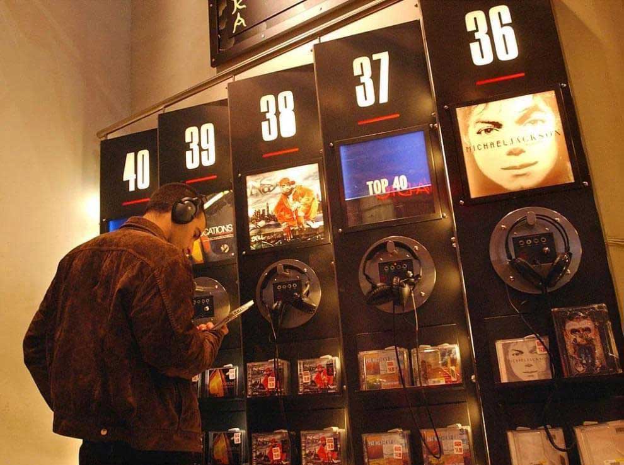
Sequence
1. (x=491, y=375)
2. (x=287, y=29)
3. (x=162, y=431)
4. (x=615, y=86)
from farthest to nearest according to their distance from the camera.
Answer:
(x=287, y=29) → (x=615, y=86) → (x=491, y=375) → (x=162, y=431)

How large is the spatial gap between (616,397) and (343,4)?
8.54 feet

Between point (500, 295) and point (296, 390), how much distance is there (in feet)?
3.43

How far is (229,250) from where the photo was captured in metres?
3.23

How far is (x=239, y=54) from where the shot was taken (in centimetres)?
414

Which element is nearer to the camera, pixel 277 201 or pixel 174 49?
pixel 277 201

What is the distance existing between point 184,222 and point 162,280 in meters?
0.47

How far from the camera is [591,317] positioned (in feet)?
7.45

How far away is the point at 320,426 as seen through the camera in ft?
9.01

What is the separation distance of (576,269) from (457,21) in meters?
1.25

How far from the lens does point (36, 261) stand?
3527 millimetres

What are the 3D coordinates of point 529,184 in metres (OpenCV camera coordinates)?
(0.92, -0.20, 2.47)

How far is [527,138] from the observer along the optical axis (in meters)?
2.51

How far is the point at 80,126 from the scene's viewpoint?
13.5ft

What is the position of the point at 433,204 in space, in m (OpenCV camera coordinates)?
(0.55, -0.13, 2.66)

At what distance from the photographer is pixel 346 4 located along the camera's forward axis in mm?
3605

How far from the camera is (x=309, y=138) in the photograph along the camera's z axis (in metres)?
3.09

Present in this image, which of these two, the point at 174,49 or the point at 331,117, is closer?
the point at 331,117

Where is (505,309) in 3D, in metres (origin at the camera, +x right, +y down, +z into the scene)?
(0.80, 0.32, 2.41)

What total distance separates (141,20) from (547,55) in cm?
349

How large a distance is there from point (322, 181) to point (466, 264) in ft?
2.82

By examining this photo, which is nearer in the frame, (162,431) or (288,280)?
(162,431)

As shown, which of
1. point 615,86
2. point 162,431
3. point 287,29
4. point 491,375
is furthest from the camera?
point 287,29
